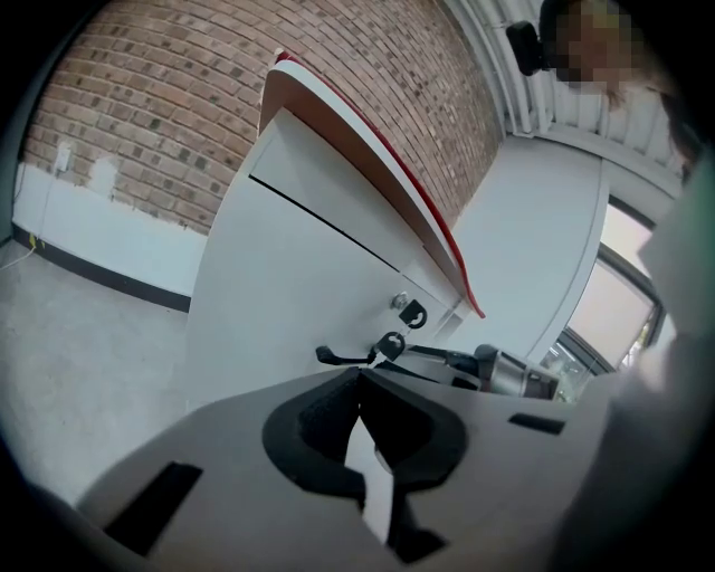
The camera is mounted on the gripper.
> is the point at (355, 200) closer than 500 mm to the camera
True or false?
true
> What is the Euclidean distance between the point at (280, 311) and the point at (257, 191)? Tell me briefly.
roughly 172 mm
> Which is farther out, the point at (497, 223) or the point at (340, 344)? Tell me briefly.
Looks like the point at (497, 223).
